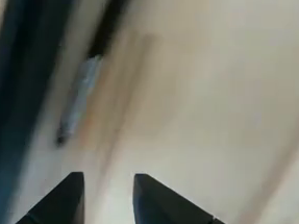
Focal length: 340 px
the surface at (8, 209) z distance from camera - 124 mm.
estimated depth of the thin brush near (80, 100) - 118 mm.
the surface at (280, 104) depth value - 126 mm.
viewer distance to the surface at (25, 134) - 114 mm.
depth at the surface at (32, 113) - 112 mm.
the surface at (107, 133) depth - 122 mm.
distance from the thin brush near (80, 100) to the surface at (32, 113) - 18 mm.
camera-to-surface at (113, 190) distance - 128 mm.
